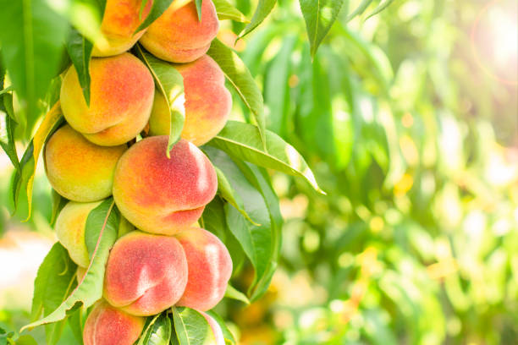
How wide is the peach seen at <163, 185>, so I know how far to open the claw (centimeters)?
7.2
